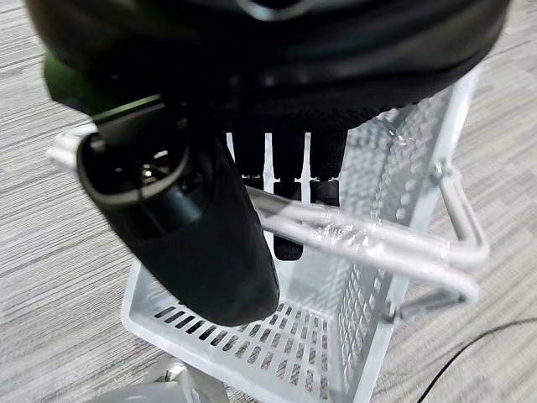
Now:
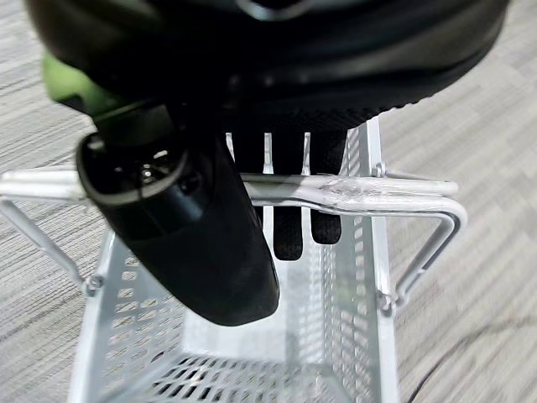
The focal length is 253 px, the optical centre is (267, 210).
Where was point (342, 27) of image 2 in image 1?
on the gripper
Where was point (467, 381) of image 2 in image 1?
[459, 363]
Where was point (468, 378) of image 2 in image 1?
[460, 360]
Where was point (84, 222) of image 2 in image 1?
hidden
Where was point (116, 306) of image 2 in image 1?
hidden
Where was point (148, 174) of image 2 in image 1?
on the gripper
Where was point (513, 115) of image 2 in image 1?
[524, 116]
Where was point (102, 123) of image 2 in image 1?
on the gripper
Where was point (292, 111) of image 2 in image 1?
on the gripper
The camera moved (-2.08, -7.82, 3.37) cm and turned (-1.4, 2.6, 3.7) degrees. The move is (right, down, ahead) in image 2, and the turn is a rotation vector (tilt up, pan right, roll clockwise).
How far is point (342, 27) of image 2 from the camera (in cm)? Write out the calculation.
Match in image 1: it moves with the camera, so can't triangulate
Depth by eye ≈ 4.3 cm
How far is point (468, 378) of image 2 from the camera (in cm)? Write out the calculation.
Match in image 1: (460, 360)
Lens distortion: small
With the camera's turn undone = (460, 360) rotated by (1.4, -2.6, -3.7) degrees = (449, 335)
Parallax in y = 335 - 378 = -43 px
Pixels from centre = 335 - 210 = 125 px
Depth = (focal length * move down - pixels from centre * move ahead) / parallax = (253 * (-7.82) - 125 * 3.37) / (-43) = (-1978.46 - 421.25) / (-43) = -2399.71 / (-43) = 55.8 cm
